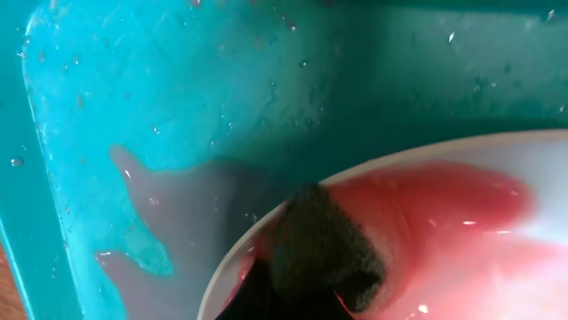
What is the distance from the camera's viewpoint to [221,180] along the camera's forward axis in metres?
0.099

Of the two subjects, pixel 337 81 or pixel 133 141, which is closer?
pixel 337 81

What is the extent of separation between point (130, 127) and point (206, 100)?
3.2 centimetres

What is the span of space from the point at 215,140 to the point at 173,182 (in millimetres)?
25

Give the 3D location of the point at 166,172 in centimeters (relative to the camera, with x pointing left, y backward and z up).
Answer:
(4.3, -10.4, -0.4)

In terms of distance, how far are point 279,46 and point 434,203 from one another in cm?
6.2

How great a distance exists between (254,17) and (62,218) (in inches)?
4.74

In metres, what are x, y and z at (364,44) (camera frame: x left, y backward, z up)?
(-0.020, -0.074, 0.030)

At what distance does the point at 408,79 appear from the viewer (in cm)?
7.5

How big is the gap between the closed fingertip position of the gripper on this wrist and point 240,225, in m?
0.020

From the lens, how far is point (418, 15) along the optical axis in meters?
0.069

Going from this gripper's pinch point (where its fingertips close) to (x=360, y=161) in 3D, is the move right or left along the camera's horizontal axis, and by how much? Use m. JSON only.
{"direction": "right", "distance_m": 0.023}

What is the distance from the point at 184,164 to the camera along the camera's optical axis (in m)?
0.100

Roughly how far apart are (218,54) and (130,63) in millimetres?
31

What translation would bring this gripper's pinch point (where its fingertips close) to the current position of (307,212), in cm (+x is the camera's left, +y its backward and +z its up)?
(-0.8, 1.1, 1.9)

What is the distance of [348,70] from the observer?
7.7cm

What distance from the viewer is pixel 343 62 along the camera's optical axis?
7.7 centimetres

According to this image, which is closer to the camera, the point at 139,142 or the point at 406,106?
the point at 406,106

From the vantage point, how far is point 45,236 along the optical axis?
0.124 m

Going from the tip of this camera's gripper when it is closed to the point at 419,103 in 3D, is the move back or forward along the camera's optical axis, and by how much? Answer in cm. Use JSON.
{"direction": "back", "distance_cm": 1.9}

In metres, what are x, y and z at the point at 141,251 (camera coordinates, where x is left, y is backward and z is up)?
(0.061, -0.122, -0.038)

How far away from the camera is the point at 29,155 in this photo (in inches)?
4.34

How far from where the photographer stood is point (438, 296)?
9.1cm

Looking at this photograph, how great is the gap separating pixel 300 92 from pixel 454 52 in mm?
40

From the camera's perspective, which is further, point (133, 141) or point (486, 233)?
point (133, 141)
